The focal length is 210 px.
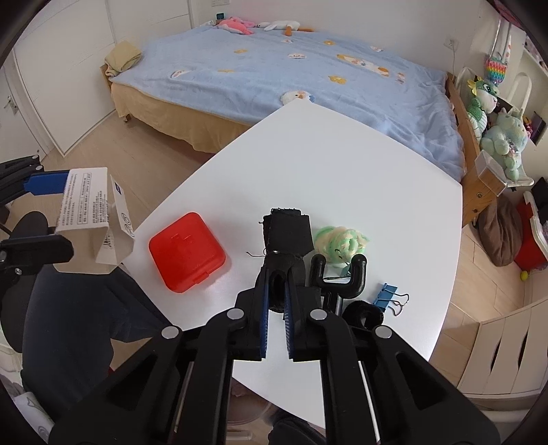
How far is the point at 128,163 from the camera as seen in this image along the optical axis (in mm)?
961

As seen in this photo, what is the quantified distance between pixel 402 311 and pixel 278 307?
0.130 m

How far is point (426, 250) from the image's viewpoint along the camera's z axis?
19.6 centimetres

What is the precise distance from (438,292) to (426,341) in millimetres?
58

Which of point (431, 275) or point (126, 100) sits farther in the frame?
point (126, 100)

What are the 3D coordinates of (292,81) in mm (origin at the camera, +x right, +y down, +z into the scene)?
(55, -419, 525)

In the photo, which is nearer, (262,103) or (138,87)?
(262,103)

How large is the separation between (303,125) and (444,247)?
265 mm

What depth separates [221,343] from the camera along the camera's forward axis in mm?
62

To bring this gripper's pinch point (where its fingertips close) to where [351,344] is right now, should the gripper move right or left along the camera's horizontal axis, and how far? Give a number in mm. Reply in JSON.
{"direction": "right", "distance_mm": 26}

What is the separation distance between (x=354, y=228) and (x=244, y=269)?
12.0 cm

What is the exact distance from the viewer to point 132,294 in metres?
0.272

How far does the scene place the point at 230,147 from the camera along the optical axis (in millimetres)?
275

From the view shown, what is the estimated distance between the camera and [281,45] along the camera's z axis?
0.835 metres

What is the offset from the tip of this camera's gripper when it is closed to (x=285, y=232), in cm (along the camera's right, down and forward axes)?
(0.7, -2.9, 1.4)

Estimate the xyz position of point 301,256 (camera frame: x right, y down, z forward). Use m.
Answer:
(0.018, 0.022, 0.135)

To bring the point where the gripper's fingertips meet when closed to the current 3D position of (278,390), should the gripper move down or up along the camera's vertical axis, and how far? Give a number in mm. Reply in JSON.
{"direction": "down", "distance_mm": 105}

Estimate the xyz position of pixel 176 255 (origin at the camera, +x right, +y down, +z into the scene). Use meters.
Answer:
(-0.087, 0.030, 0.174)

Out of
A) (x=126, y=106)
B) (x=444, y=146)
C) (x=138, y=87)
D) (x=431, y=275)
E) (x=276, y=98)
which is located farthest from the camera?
(x=126, y=106)

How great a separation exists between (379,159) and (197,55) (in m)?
1.010

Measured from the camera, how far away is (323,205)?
22.6 cm

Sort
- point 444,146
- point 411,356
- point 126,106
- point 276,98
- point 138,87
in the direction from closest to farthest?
point 411,356 → point 444,146 → point 276,98 → point 138,87 → point 126,106

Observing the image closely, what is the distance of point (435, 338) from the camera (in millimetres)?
145

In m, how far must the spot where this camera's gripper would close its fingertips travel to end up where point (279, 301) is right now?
0.017

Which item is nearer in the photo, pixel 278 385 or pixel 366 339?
pixel 366 339

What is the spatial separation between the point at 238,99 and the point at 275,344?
1.805 feet

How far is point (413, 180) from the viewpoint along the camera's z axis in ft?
0.814
